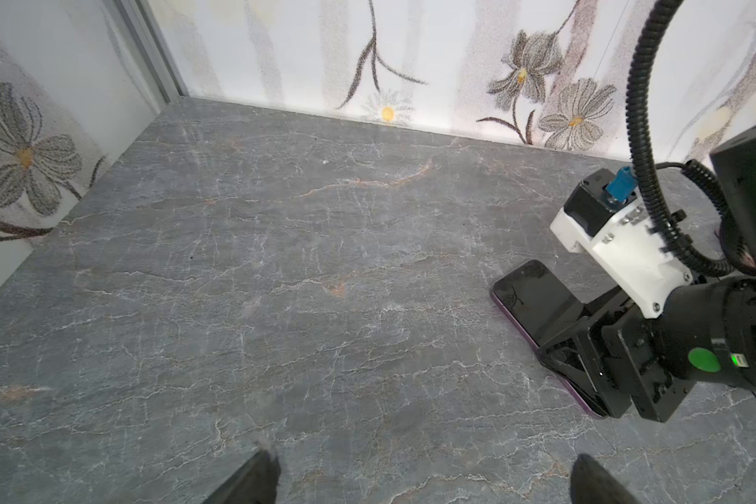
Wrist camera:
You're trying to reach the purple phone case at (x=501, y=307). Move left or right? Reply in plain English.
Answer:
Right for the purple phone case at (x=501, y=307).
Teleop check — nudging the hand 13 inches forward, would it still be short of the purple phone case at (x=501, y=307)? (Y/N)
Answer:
N
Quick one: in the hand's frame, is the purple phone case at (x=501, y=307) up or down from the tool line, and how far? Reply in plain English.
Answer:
It's 2.9 inches down in the gripper's frame.
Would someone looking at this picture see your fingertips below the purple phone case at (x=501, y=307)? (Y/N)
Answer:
Y.
